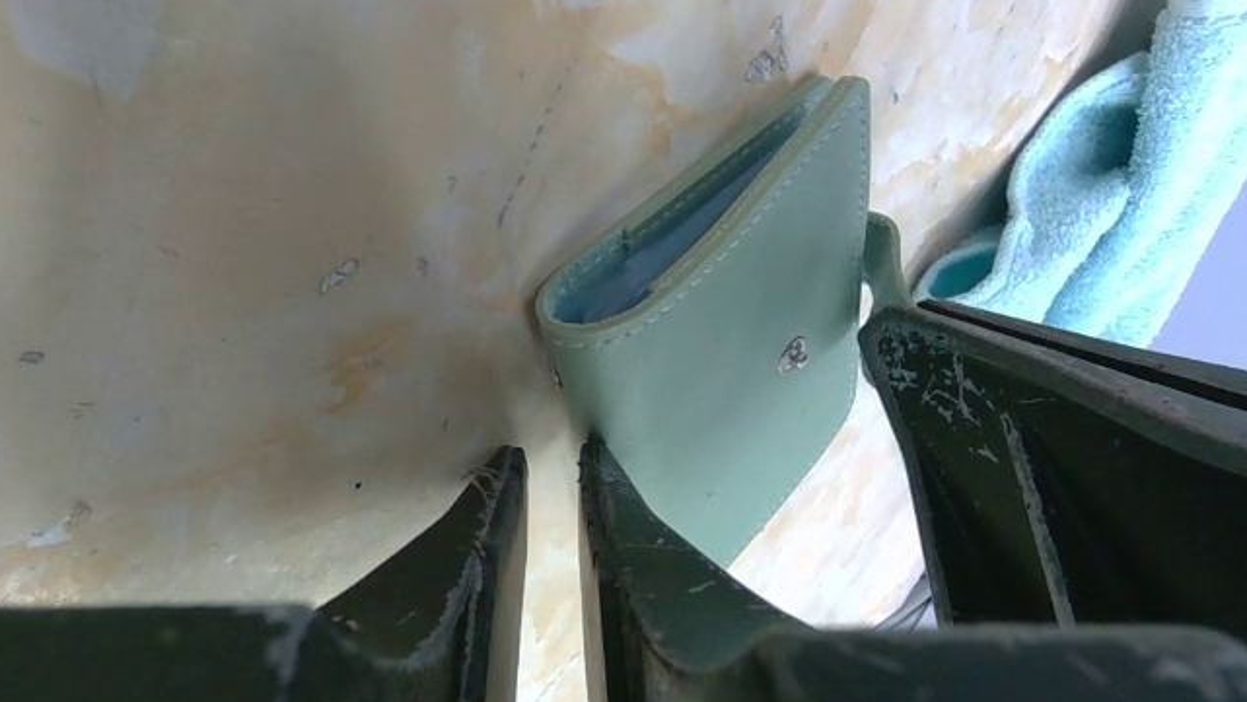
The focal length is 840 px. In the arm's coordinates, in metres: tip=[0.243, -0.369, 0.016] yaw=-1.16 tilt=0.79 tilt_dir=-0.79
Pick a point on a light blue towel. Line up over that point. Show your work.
Light blue towel: at (1137, 158)
Where the gripper would land: (524, 446)
Error right in the image: about 0.251 m
Error up in the image: about -0.005 m, after correcting for the viewing angle (in raw pixels, the point is above the landing spot)
Image right, in the arm's axes = (cos(yaw), sin(yaw)) = (cos(-1.16), sin(-1.16)) = (0.399, -0.917)
Image up, in the arm's axes = (-sin(yaw), cos(yaw)) = (0.917, 0.399)
Move = error right * image right + error up * image up = 0.251 * (0.399, -0.917) + (-0.005) * (0.917, 0.399) = (0.096, -0.232) m
New position = tip + move = (0.243, -0.369) + (0.096, -0.232) = (0.339, -0.601) m
Length of the move = sqrt(0.096^2 + (-0.232)^2) = 0.251 m
Lined up to begin with (within 0.02 m)? 0.251 >= 0.02, so no
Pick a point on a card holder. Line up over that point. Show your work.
Card holder: at (695, 310)
Where the gripper would land: (524, 446)
Error right in the image: about 0.021 m
Error up in the image: about 0.029 m
Image right, in the arm's axes = (cos(yaw), sin(yaw)) = (cos(-1.16), sin(-1.16)) = (0.399, -0.917)
Image up, in the arm's axes = (-sin(yaw), cos(yaw)) = (0.917, 0.399)
Move = error right * image right + error up * image up = 0.021 * (0.399, -0.917) + 0.029 * (0.917, 0.399) = (0.035, -0.008) m
New position = tip + move = (0.243, -0.369) + (0.035, -0.008) = (0.278, -0.377) m
Length of the move = sqrt(0.035^2 + (-0.008)^2) = 0.036 m
Lined up to begin with (within 0.02 m)? 0.036 >= 0.02, so no
